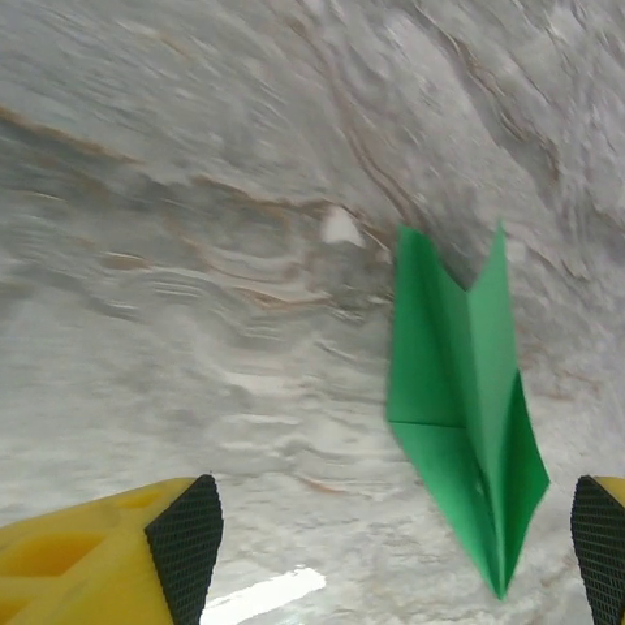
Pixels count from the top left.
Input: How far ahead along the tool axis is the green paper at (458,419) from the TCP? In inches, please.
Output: 5.8 inches
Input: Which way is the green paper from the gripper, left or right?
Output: Right
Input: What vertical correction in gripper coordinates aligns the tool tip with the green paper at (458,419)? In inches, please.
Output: Down by 3.6 inches
